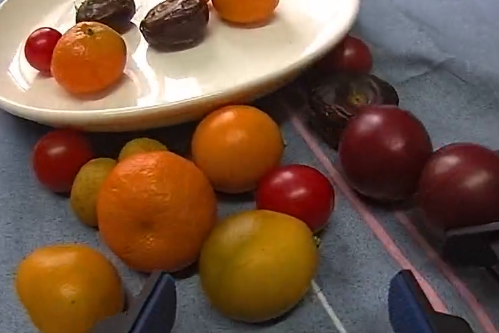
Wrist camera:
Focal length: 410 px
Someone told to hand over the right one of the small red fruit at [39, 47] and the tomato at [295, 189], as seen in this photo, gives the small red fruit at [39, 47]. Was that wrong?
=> Yes.
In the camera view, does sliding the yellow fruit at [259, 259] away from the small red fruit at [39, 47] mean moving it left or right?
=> Right.
